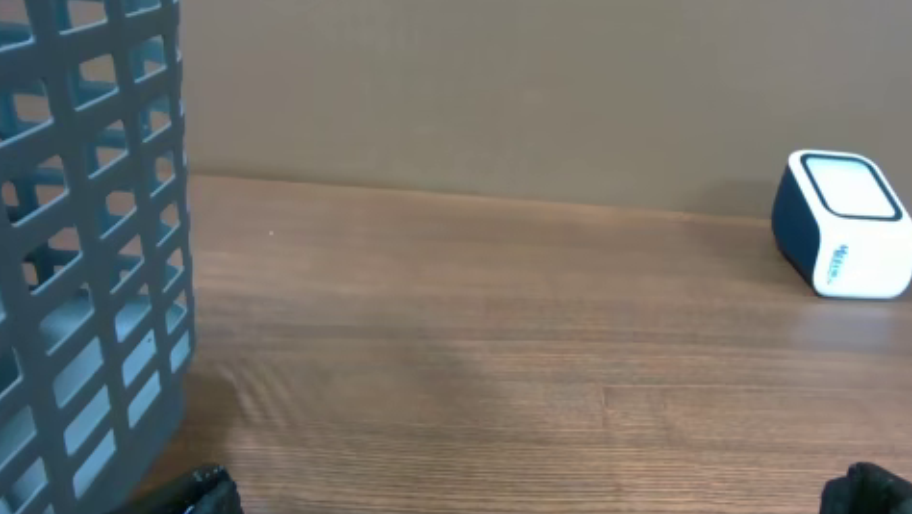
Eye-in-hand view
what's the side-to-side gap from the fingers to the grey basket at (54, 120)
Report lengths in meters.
left by 0.147
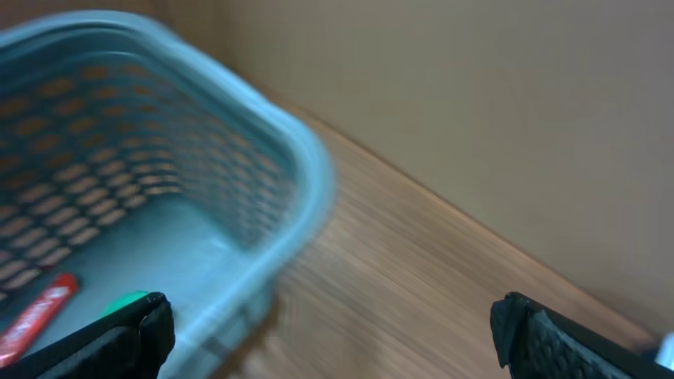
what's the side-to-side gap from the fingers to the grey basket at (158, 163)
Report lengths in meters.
left by 0.226
